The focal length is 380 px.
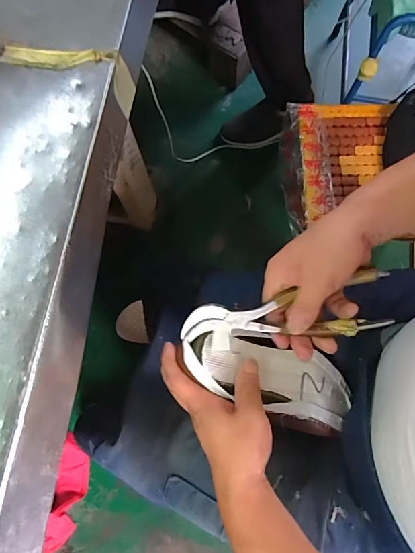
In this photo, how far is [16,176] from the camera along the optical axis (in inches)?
14.84

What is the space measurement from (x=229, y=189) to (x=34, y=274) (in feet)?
2.65

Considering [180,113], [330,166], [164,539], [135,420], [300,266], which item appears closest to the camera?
[300,266]

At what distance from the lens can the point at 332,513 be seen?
0.38 metres

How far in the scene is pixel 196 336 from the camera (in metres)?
0.37

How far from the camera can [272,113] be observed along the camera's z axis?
1.06 m

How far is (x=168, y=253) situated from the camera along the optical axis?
1.06 meters

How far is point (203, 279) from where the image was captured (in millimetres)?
1072

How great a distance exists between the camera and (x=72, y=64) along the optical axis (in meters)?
0.41

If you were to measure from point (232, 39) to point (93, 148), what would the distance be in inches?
35.73

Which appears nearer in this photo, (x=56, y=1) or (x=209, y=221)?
(x=56, y=1)

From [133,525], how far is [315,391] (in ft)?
2.29

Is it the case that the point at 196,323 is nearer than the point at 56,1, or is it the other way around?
the point at 196,323

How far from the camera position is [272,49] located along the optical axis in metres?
0.94

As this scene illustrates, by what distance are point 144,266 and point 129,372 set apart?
0.28 m

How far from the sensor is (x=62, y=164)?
37.9 centimetres

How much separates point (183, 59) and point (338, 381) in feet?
3.67

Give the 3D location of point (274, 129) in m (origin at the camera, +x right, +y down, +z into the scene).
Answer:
(0.194, -0.402, 1.088)

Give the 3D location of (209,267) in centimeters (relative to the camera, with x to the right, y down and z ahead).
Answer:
(1.3, -2.1, 108.0)

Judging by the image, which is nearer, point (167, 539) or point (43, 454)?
point (43, 454)

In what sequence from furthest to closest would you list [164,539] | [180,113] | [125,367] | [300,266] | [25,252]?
[180,113], [125,367], [164,539], [25,252], [300,266]

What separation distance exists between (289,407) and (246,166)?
845 millimetres

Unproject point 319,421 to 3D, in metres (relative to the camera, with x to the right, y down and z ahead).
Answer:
(0.126, 0.162, 0.405)
